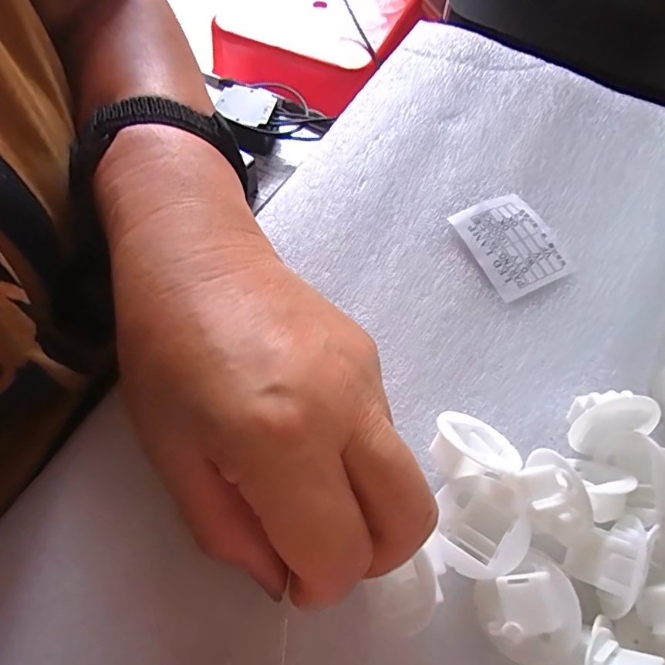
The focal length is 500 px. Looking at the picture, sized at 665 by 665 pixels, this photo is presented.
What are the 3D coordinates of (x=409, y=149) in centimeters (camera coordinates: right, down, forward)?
(4.2, -9.9, 26.9)

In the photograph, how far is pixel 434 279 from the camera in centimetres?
23.4

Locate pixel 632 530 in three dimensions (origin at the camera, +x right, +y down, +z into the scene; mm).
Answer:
(98, 65, 162)

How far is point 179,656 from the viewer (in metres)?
0.16

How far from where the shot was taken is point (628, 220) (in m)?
0.26

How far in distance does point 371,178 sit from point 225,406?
17.2 cm

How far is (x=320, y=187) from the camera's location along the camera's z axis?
25.7 cm

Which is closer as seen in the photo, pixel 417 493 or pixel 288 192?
pixel 417 493

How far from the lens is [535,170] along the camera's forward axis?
26.8cm

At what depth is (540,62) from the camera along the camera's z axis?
30.7 centimetres

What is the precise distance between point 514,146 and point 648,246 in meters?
0.09

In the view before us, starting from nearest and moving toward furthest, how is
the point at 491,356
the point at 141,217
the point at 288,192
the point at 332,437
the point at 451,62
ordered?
the point at 332,437, the point at 141,217, the point at 491,356, the point at 288,192, the point at 451,62

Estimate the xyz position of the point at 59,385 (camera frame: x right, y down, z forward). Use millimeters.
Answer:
(-102, 20, 186)

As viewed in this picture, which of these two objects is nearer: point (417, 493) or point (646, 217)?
point (417, 493)

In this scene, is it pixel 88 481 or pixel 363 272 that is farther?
pixel 363 272

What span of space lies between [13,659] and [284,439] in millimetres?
128

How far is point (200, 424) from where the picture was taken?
130 millimetres

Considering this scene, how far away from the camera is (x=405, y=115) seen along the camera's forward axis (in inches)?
11.05

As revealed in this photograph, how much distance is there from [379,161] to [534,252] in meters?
0.09

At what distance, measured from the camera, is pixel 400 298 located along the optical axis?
228 millimetres

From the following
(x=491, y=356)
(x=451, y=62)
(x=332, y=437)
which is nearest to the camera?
(x=332, y=437)

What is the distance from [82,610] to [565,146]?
31.1 centimetres

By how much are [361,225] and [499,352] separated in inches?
3.52
